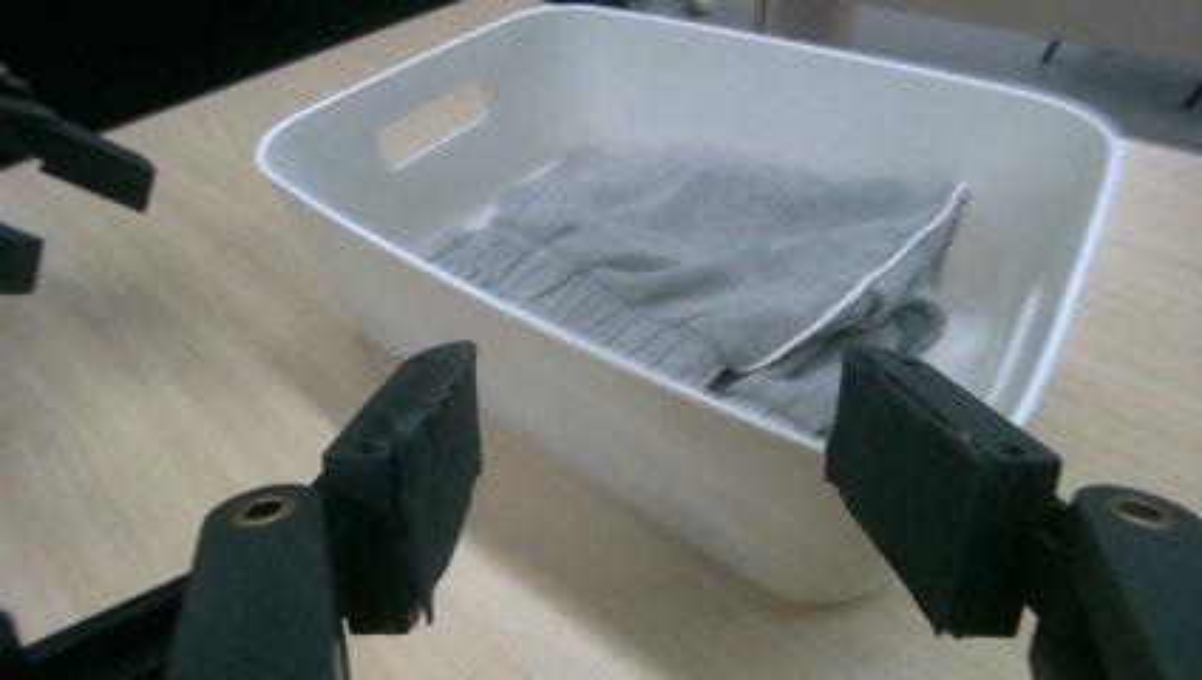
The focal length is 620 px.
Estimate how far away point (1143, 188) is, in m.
0.352
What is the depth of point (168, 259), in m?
0.347
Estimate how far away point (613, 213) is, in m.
0.322
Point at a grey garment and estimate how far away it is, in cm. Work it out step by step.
Pixel: (718, 262)
Opposite edges: (432, 253), (939, 313)
Apparent size = sqrt((939 - 432)**2 + (313 - 253)**2) = 511 px
Physical size ~ 21.1 cm
Depth = focal length * physical size / apparent size = 620 * 21.1 / 511 = 25.6 cm
